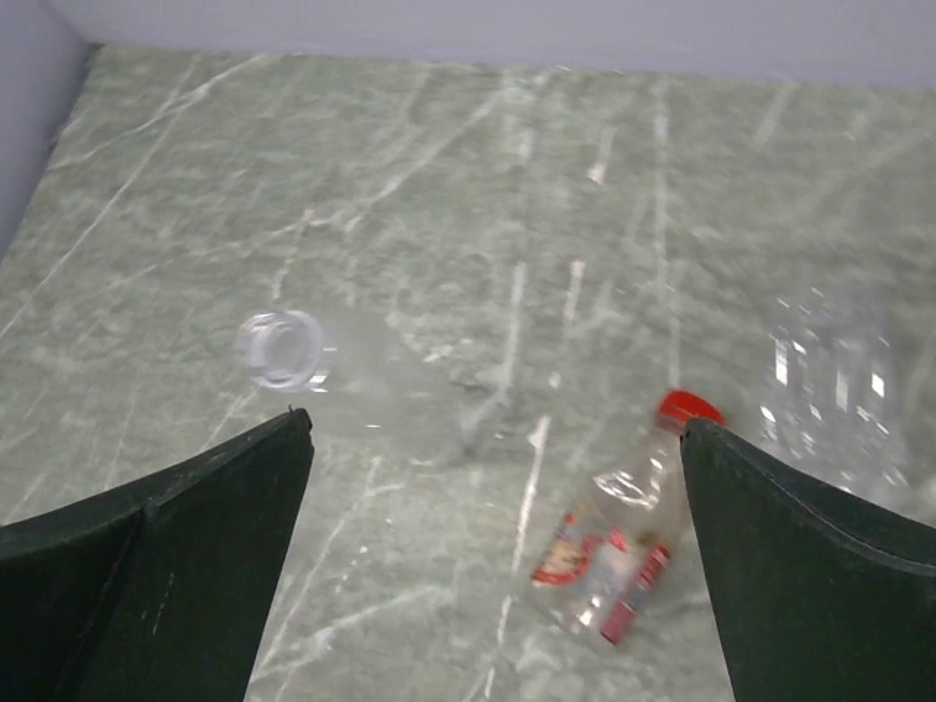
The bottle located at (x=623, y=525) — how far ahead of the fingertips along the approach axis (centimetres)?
Approximately 6.7 cm.
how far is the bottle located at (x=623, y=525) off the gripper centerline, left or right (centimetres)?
For the bottle located at (x=623, y=525): 6.3 cm right.
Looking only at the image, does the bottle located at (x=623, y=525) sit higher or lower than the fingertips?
In the image, the bottle located at (x=623, y=525) appears lower than the fingertips.
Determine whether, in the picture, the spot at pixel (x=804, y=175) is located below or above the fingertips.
The spot at pixel (x=804, y=175) appears above the fingertips in the picture.
